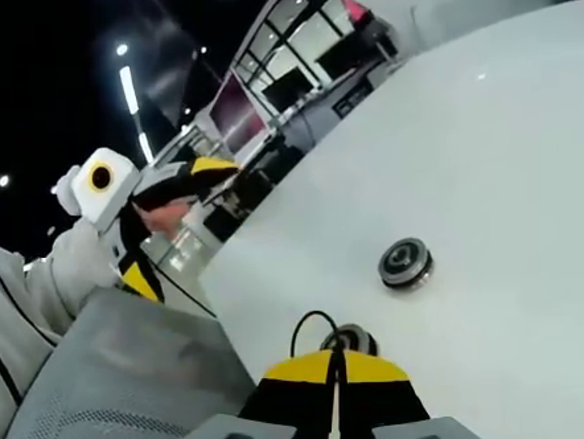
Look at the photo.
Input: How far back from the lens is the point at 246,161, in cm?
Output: approx. 76.3 centimetres
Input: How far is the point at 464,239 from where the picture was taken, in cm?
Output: approx. 18.6 centimetres
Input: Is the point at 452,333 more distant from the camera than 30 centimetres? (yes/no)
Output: no
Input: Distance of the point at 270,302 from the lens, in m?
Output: approx. 0.331 metres
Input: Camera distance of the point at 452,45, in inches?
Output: approx. 28.5 inches
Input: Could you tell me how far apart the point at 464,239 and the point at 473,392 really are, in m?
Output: approx. 0.119 metres
